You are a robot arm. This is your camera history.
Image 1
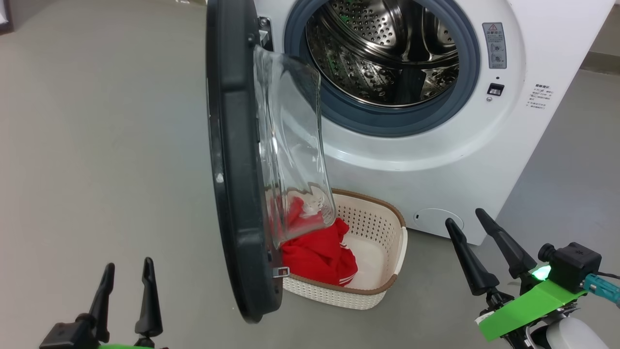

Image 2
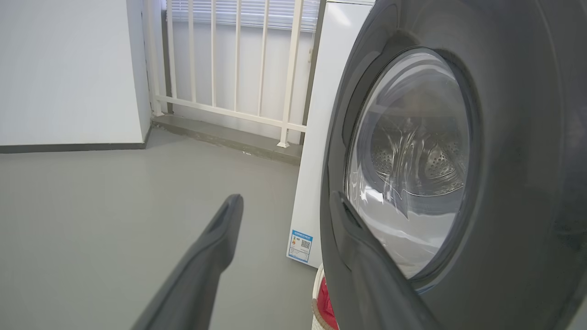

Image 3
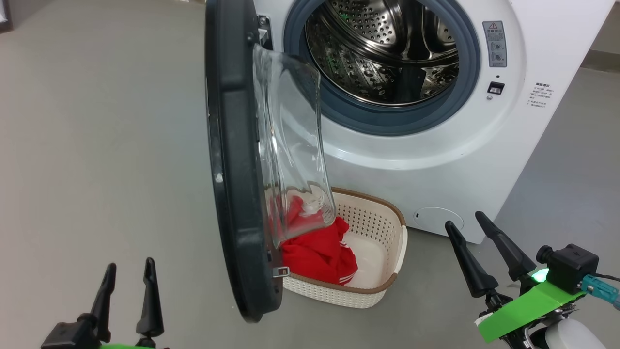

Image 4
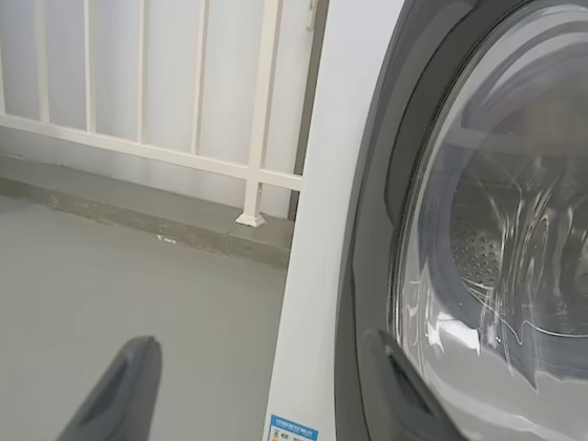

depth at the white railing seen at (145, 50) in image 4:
130.5 cm
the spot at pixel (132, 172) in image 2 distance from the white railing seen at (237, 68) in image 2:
76.0 cm
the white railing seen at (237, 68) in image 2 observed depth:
127.0 cm
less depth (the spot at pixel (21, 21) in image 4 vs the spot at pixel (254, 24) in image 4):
The spot at pixel (254, 24) in image 4
